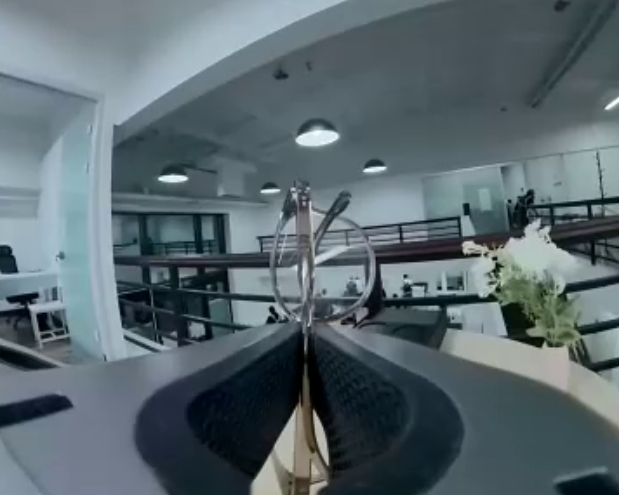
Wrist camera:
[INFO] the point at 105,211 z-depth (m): 1.71
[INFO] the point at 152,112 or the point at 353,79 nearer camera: point at 152,112
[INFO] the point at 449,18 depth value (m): 1.92
